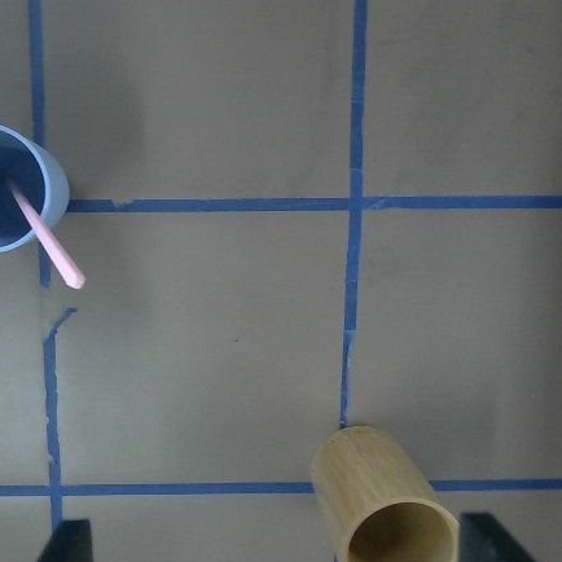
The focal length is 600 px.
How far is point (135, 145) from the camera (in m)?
0.462
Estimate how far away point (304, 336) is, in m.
0.488
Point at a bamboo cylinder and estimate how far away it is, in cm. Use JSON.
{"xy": [393, 531], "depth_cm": 46.0}
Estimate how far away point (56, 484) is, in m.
0.509
